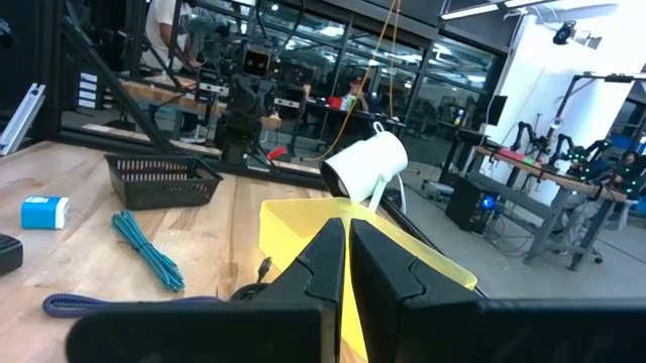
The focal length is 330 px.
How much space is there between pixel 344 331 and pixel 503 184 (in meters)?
3.734

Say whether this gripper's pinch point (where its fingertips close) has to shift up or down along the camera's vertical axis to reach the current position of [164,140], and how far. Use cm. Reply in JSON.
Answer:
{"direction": "up", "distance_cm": 10.1}

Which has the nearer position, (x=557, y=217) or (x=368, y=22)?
(x=557, y=217)

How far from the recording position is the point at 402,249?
0.080 metres

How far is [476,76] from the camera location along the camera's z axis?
15.643ft

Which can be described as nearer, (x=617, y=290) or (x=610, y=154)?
(x=617, y=290)

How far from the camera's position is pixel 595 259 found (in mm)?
3344

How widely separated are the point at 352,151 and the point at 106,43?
2.102 metres

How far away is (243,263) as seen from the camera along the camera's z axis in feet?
1.409

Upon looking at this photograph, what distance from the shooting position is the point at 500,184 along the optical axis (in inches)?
135.87

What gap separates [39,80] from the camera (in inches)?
23.89

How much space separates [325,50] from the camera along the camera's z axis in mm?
4381

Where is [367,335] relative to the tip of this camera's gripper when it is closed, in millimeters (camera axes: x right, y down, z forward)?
(1, 20, -27)

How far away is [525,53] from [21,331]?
5.605 metres

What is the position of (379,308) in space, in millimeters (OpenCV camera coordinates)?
(13, 28, 71)

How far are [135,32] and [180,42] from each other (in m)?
0.446

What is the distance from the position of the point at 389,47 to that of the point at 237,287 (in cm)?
461.9

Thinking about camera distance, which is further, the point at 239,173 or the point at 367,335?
the point at 239,173

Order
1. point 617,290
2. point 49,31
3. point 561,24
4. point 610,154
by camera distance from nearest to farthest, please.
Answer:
point 49,31 < point 617,290 < point 610,154 < point 561,24

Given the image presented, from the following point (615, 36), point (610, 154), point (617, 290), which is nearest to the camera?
point (617, 290)

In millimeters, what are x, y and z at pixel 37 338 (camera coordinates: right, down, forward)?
(-225, 127, 259)

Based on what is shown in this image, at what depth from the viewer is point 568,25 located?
4.366 metres

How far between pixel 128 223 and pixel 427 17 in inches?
191.83

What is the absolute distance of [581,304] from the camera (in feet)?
0.117

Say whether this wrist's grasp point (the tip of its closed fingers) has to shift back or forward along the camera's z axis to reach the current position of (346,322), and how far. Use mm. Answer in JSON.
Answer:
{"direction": "forward", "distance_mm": 236}

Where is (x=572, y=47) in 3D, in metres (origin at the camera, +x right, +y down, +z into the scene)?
(3.372, -1.760, 4.345)

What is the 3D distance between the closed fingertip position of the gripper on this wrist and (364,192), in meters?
0.521
